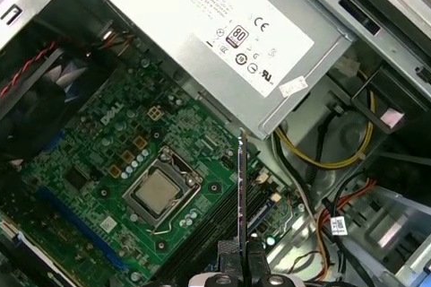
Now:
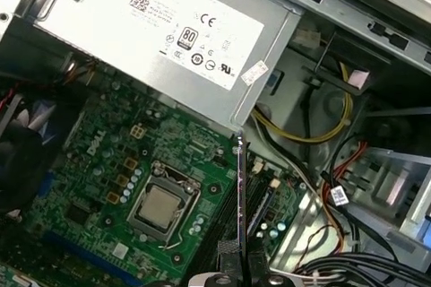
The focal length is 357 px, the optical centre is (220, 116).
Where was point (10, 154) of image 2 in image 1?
[33, 104]
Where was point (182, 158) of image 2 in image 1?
[191, 150]
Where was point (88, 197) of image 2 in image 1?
[90, 164]
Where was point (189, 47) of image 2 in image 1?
[236, 46]
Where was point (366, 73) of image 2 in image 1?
[401, 115]
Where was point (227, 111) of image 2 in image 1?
[257, 117]
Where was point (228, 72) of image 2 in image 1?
[268, 79]
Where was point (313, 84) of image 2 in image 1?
[335, 111]
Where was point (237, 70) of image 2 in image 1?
[276, 79]
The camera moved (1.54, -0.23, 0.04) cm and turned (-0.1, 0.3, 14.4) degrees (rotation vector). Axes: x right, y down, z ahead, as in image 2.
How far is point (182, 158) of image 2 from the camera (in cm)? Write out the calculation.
Match in image 1: (191, 150)
Lens distortion: small
With the camera's turn undone = (191, 150) rotated by (0.1, -0.3, -14.4) degrees = (198, 156)
Disparity in x = 198 − 182 = 16 px
Pixels from centre = 198 − 220 = -22 px
Depth = (focal length × move right − pixels from centre × move ahead) / disparity = (357 × 1.54 − (-22) × 0.04) / 16 = (549.78 − (-0.88)) / 16 = 550.66 / 16 = 34.4 cm
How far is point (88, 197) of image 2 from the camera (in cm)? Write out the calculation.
Match in image 1: (90, 164)
Lens distortion: small
With the camera's turn undone = (90, 164) rotated by (0.1, -0.3, -14.4) degrees = (104, 195)
Disparity in x = 104 − 88 = 16 px
Pixels from centre = 104 − 220 = -116 px
Depth = (focal length × move right − pixels from centre × move ahead) / disparity = (357 × 1.54 − (-116) × 0.04) / 16 = (549.78 − (-4.64)) / 16 = 554.42 / 16 = 34.7 cm
